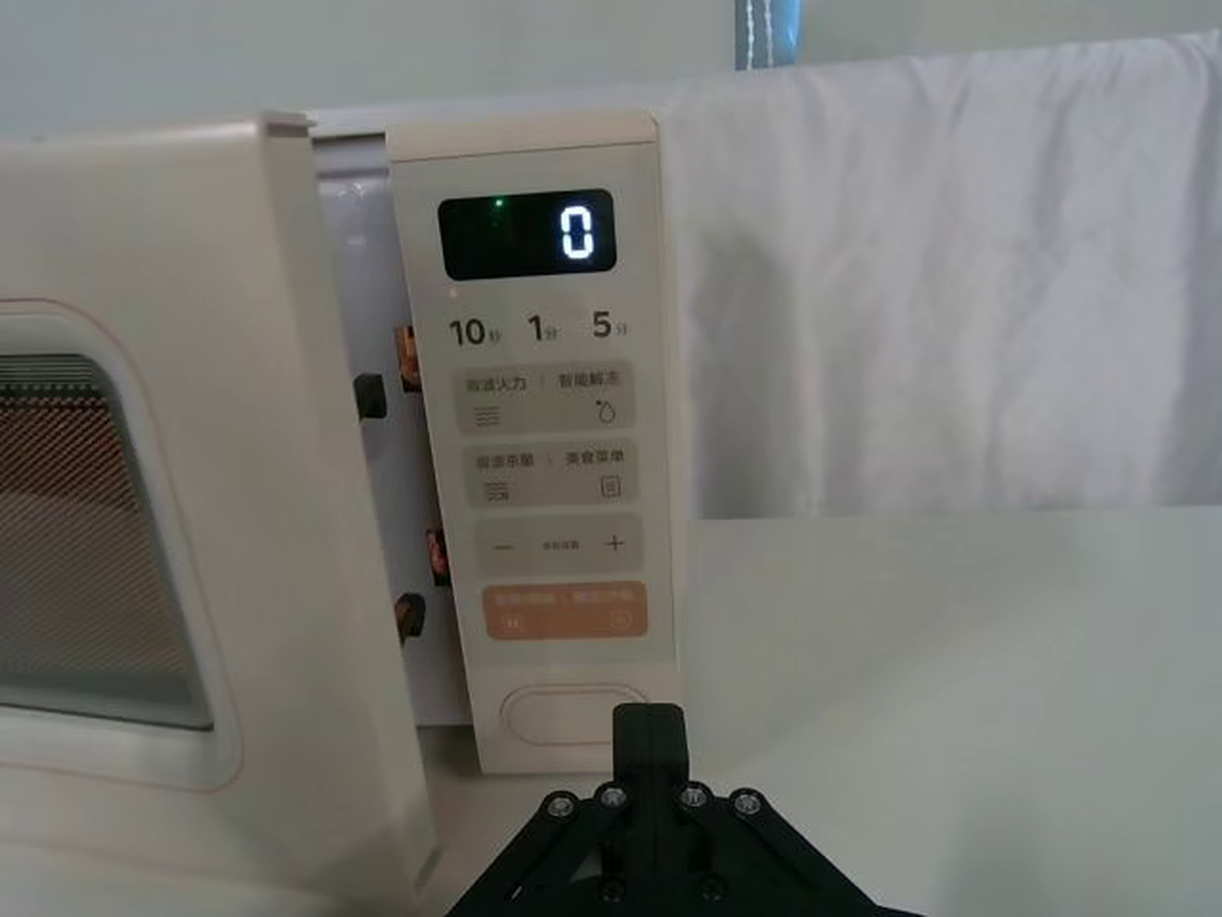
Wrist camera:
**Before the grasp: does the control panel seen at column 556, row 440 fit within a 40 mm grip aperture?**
no

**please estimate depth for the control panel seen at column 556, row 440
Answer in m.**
Around 0.248 m.

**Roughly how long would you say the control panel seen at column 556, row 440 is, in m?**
Approximately 0.237 m.

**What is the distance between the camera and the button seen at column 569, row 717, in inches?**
About 11.3 in.

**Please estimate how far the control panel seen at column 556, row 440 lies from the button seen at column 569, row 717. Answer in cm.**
Roughly 11.2 cm in a straight line.

